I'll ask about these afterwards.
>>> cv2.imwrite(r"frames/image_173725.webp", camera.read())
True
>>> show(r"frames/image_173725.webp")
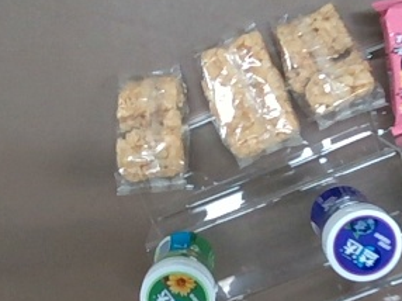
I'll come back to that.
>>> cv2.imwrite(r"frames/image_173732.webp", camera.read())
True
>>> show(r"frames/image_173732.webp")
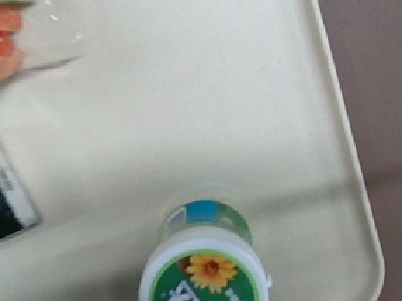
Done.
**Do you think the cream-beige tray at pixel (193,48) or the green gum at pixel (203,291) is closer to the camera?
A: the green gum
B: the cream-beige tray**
A

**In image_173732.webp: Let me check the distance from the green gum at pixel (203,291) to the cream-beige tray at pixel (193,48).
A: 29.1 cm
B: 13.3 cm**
B

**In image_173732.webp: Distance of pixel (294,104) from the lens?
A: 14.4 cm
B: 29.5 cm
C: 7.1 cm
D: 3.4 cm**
B

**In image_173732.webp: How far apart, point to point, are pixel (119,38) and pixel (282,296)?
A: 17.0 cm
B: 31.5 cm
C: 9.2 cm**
A

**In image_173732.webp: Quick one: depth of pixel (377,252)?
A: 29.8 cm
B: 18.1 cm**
A

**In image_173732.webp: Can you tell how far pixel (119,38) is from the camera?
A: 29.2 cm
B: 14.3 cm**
A

